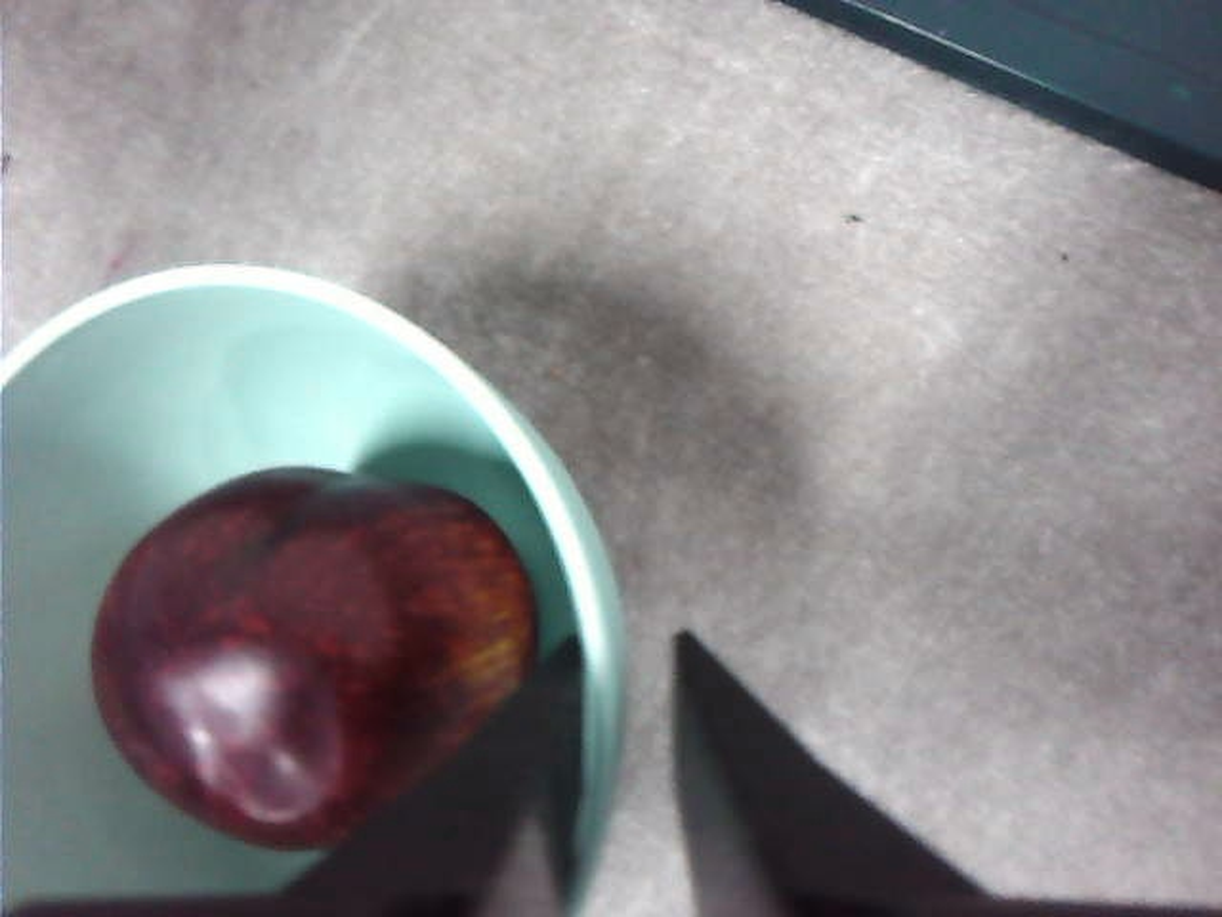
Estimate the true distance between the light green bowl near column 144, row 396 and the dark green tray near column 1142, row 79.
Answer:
roughly 171 mm
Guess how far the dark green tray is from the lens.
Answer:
roughly 134 mm
